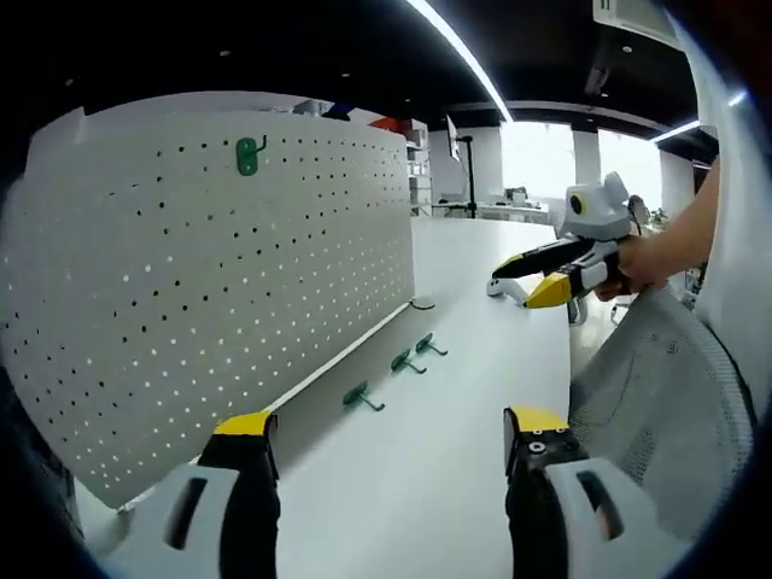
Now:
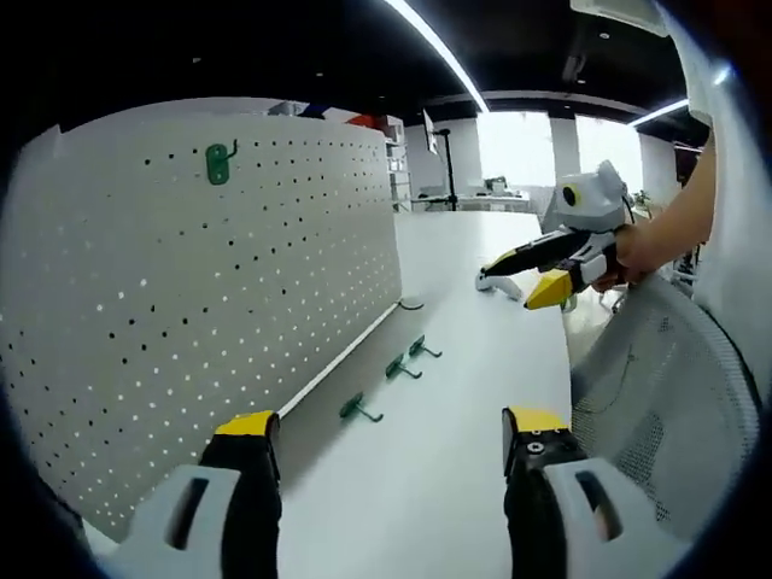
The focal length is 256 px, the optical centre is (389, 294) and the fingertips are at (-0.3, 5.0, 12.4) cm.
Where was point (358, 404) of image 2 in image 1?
[361, 393]
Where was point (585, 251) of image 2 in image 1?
[587, 257]
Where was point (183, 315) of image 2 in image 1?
[205, 292]
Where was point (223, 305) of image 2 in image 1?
[243, 287]
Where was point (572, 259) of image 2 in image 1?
[573, 264]
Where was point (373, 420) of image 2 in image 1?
[375, 409]
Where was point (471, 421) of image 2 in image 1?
[474, 421]
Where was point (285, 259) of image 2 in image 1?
[304, 250]
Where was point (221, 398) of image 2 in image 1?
[231, 375]
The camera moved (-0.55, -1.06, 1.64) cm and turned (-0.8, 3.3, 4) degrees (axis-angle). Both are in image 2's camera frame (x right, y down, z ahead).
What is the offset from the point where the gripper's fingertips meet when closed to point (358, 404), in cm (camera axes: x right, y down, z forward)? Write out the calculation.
In image 1: (361, 393)
Lens distortion: too large to triangulate
Depth by eye ≈ 31.0 cm
Right of the camera ≈ -4.1 cm
Down from the camera ≈ 14.4 cm
Offset = (right, down, depth) − fingertips = (-4.1, 14.4, 31.0) − (-0.3, 5.0, 12.4) = (-3.8, 9.4, 18.6) cm
Between the fingers? no
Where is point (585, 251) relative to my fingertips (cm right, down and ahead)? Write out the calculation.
In image 1: (587, 257)
Lens distortion: large, but it mostly cancels out here
Without the rotation = (587, 257) rotated by (0.8, -3.3, -4) degrees = (562, 242)
Disparity in x = 562 − 585 = -23 px
Pixels from centre = 562 − 389 = 173 px
Depth = (focal length × move right − pixels from centre × move ahead) / disparity = (256 × (-0.55) − 173 × 1.64) / (-23) = (-140.8 − 283.72) / (-23) = -424.52 / (-23) = 18.5 cm
Right of the camera ≈ 18.4 cm
Down from the camera ≈ -4.1 cm
Offset = (right, down, depth) − fingertips = (18.4, -4.1, 18.5) − (-0.3, 5.0, 12.4) = (18.7, -9.1, 6.1) cm
Between the fingers? no
